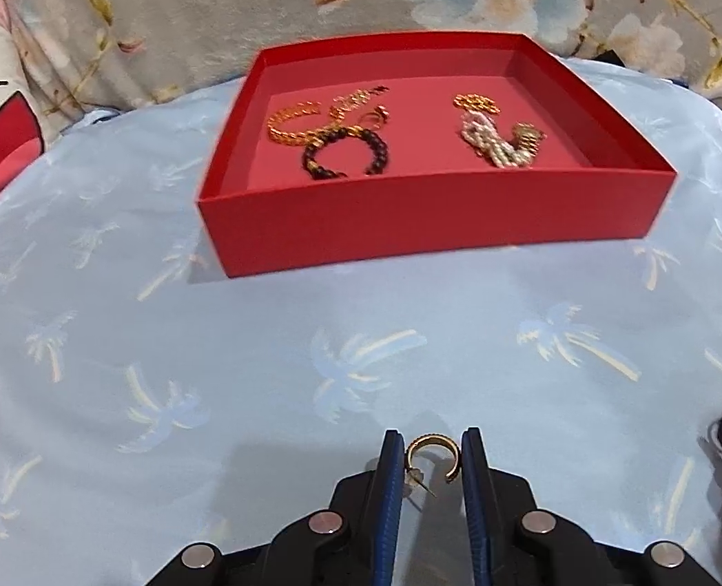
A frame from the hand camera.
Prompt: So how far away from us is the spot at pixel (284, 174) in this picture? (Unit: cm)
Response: 26.6 centimeters, roughly.

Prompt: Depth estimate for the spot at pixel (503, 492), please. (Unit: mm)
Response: About 80 millimeters.

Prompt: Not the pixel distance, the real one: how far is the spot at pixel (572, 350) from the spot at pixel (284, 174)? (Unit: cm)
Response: ~20.2 centimeters

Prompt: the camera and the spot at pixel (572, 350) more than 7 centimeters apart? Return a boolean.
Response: true

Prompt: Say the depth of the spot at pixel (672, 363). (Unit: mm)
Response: I'd say 146 millimeters.

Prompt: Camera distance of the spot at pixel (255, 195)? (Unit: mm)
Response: About 174 millimeters.

